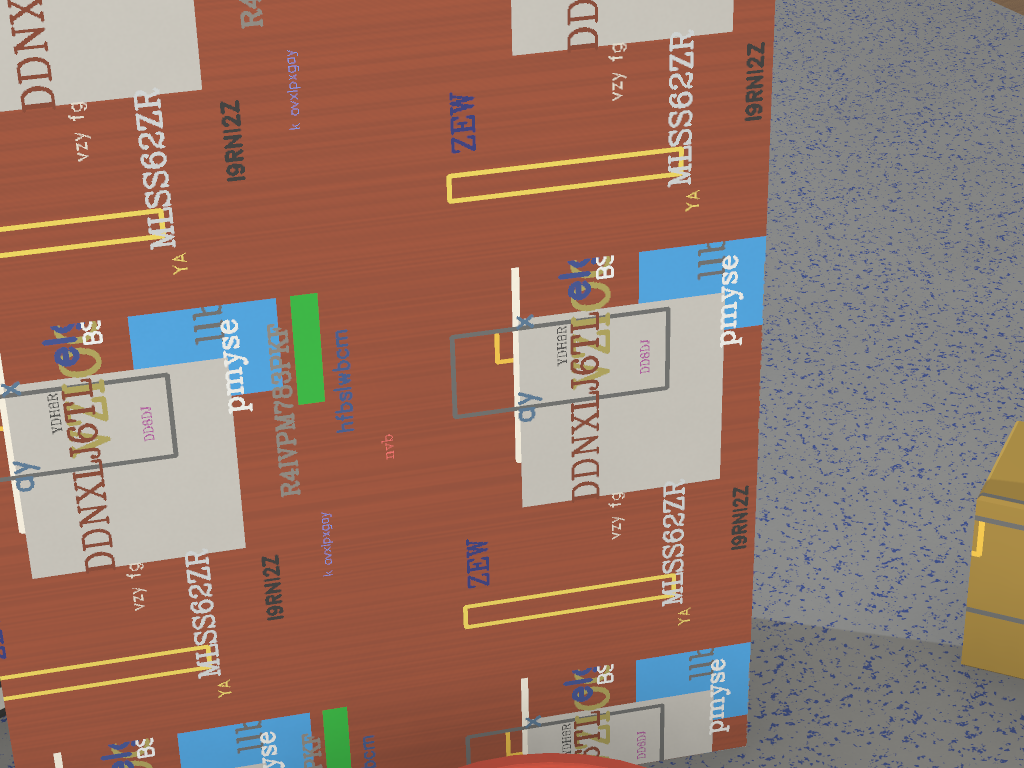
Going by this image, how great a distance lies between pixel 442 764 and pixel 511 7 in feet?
0.57

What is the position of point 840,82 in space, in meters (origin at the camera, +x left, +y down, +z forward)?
(-0.119, -0.109, 0.844)

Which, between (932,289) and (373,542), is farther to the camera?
(932,289)

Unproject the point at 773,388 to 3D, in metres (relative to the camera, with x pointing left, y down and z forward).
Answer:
(-0.074, 0.001, 0.659)

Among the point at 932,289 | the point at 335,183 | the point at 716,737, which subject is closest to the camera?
the point at 335,183

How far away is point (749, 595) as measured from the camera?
50.2 cm

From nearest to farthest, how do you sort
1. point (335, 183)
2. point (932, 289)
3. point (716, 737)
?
point (335, 183) < point (716, 737) < point (932, 289)

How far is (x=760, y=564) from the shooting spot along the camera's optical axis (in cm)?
58.5

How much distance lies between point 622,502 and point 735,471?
0.080 ft

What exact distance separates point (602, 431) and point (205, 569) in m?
0.08

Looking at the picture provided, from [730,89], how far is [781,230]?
306 mm

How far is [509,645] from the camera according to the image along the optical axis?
1.620ft

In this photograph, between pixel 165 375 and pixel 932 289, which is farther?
pixel 932 289

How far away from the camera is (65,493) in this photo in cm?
45.1

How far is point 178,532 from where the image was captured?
0.46 metres

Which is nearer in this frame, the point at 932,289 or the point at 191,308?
the point at 191,308

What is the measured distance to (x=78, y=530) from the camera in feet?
1.50

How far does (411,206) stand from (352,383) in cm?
3.9

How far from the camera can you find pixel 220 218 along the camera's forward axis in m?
0.43

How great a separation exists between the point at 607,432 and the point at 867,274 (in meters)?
0.26

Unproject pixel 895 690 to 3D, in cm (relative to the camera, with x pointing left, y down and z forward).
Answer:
(-8.9, 7.1, 54.0)

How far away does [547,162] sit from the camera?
1.441 feet

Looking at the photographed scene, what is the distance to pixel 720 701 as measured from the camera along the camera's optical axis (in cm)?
51.5
